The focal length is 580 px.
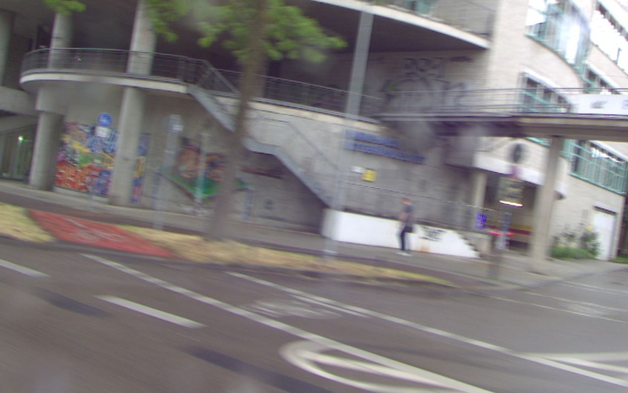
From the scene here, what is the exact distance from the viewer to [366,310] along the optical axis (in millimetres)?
8989

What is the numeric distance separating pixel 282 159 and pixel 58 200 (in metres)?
8.55

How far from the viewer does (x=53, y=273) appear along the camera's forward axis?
886cm

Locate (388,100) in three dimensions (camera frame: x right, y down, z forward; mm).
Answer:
(3488, -4321, 26966)

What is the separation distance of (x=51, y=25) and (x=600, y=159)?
117 ft

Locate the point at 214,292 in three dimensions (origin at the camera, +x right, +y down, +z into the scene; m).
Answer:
(-1.47, 1.39, 8.87)

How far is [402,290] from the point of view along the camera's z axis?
38.8ft

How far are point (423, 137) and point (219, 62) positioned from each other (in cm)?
1634

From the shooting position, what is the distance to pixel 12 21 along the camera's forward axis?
3315 centimetres

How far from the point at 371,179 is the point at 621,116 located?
385 inches

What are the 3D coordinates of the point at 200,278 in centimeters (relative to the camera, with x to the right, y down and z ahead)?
(-188, 134, 1006)

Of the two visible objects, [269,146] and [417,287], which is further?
[269,146]

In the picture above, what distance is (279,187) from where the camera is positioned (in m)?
23.4

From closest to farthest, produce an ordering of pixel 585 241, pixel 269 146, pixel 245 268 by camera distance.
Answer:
pixel 245 268, pixel 269 146, pixel 585 241

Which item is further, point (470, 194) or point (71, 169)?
point (71, 169)

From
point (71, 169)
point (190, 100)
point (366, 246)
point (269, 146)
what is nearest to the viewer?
point (366, 246)

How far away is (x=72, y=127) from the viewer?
27889 millimetres

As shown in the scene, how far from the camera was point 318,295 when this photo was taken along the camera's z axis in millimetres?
9793

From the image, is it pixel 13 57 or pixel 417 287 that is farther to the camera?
pixel 13 57

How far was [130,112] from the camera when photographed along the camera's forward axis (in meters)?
23.5

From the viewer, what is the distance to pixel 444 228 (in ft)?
72.0

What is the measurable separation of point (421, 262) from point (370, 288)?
579 centimetres

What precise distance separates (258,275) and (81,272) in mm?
3238
